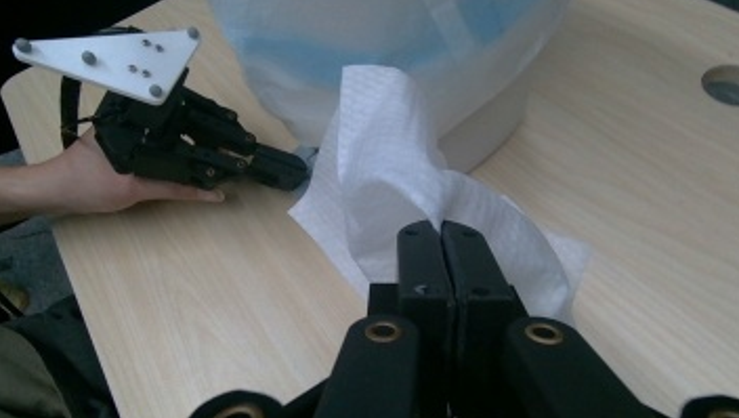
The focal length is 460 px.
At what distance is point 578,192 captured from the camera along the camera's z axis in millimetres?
333

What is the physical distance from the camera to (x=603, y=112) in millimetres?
371

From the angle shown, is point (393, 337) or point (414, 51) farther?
point (414, 51)

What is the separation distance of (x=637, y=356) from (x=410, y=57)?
0.218 m

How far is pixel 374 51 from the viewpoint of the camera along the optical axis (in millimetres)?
216

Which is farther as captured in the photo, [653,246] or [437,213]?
[653,246]

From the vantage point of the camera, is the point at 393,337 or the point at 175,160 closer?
the point at 393,337

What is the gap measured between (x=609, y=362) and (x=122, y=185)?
1.147ft

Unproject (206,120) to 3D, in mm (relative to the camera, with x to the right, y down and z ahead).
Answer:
(-117, -63, 336)

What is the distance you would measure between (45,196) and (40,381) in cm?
17.7

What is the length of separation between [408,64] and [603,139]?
214mm

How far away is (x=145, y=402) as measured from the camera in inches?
11.96

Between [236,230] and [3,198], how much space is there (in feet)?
0.544

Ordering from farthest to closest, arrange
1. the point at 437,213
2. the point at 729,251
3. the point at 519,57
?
the point at 729,251 > the point at 519,57 > the point at 437,213

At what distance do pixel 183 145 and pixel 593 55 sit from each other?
35.5cm

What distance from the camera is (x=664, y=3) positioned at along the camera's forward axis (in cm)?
43.1

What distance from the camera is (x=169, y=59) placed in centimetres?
27.7

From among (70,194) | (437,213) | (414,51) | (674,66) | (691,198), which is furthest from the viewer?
(674,66)

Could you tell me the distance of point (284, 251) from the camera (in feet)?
1.155

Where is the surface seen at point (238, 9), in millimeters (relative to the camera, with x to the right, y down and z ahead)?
(-63, -96, 225)

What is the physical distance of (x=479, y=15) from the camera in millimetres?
210

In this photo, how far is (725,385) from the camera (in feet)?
0.808

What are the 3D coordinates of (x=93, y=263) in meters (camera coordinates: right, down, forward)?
(-0.223, 0.044, 0.376)
